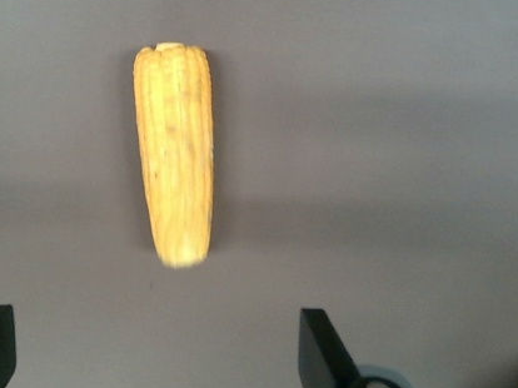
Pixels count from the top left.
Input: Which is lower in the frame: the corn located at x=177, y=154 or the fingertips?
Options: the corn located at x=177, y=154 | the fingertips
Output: the fingertips
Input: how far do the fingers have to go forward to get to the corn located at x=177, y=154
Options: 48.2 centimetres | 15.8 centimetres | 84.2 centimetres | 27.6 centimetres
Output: 15.8 centimetres
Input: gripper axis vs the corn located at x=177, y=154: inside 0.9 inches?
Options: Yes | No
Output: No
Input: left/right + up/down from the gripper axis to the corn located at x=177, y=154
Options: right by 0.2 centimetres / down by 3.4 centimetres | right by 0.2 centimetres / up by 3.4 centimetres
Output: right by 0.2 centimetres / up by 3.4 centimetres
